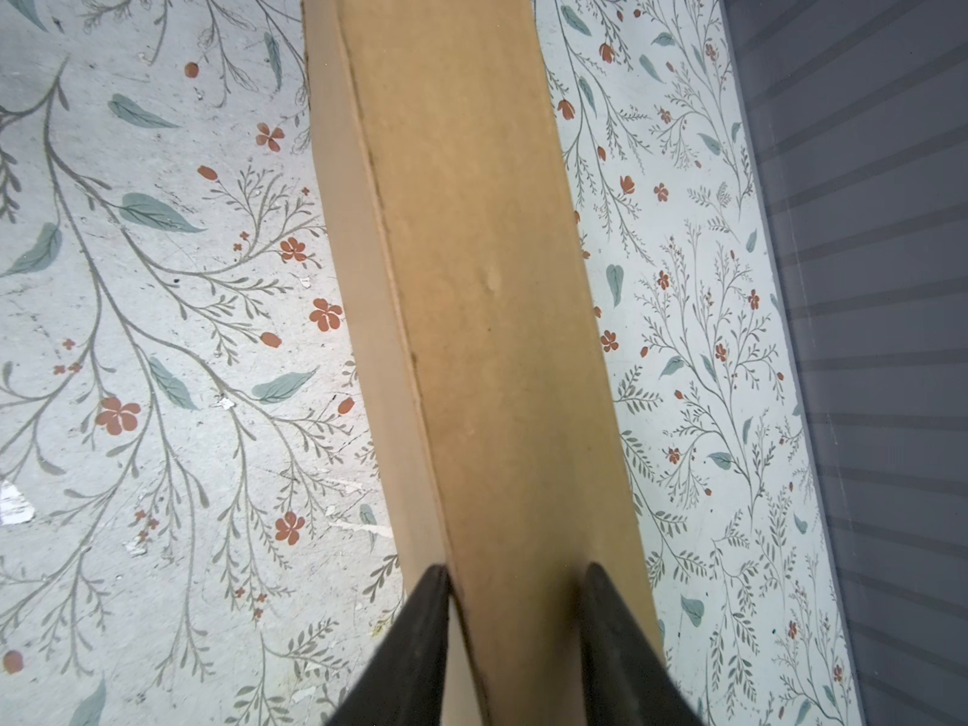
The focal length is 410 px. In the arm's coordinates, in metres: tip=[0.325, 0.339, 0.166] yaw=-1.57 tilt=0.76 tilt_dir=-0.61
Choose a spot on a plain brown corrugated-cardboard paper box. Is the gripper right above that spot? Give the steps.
Plain brown corrugated-cardboard paper box: at (490, 315)
Going straight down, the gripper lands at: (510, 586)
Offset right in the picture ≈ -0.010 m
Offset up in the picture ≈ 0.057 m
Picture right, in the arm's axes = (cos(yaw), sin(yaw)) = (cos(-1.57), sin(-1.57)) = (0.001, -1.000)
Picture up, in the arm's axes = (-sin(yaw), cos(yaw)) = (1.000, 0.001)
Move = offset right · picture right + offset up · picture up = -0.010 · (0.001, -1.000) + 0.057 · (1.000, 0.001) = (0.057, 0.010) m
Goal = tip + move = (0.325, 0.339) + (0.057, 0.010) = (0.382, 0.349) m
Distance to move = √(0.057² + 0.010²) = 0.058 m
Lined up (within 0.02 m)? 0.058 ≥ 0.02, so no
